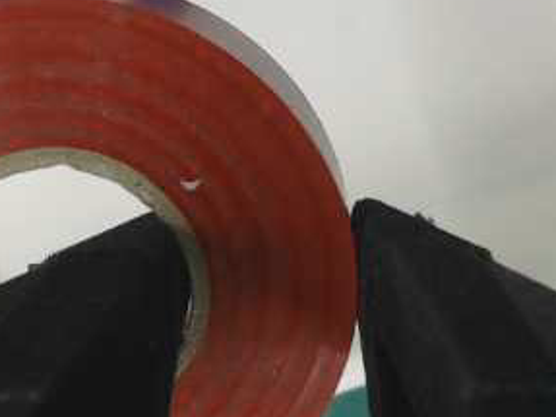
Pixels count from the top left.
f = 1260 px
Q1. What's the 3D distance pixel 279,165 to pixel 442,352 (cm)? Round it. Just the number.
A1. 5

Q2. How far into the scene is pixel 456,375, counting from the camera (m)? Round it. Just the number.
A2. 0.10

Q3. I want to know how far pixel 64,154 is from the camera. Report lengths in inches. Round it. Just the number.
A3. 6

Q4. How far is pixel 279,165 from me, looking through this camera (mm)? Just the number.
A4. 144

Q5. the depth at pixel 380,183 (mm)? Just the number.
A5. 322

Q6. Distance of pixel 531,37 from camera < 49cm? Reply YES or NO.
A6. YES

